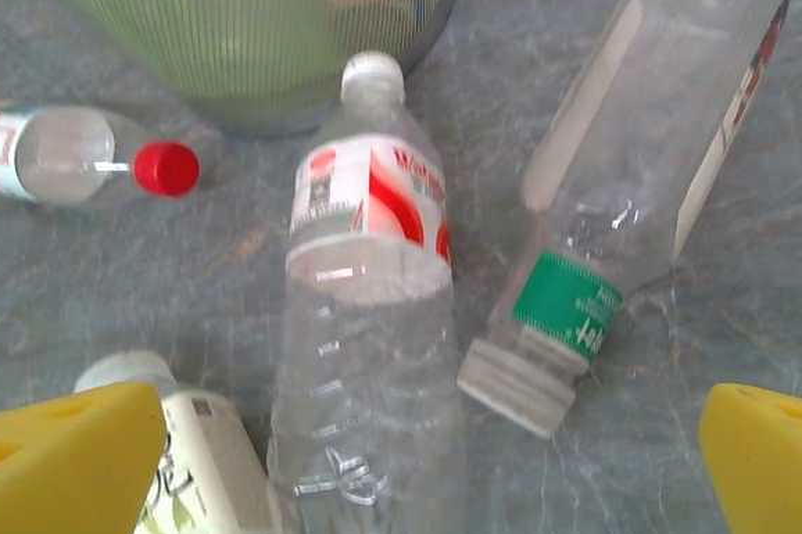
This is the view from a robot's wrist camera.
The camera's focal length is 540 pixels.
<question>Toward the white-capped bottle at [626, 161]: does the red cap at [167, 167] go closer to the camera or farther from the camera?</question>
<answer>closer</answer>
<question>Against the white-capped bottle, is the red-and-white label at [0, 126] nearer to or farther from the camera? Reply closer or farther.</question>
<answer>farther</answer>
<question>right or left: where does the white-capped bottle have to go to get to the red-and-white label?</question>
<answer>left</answer>
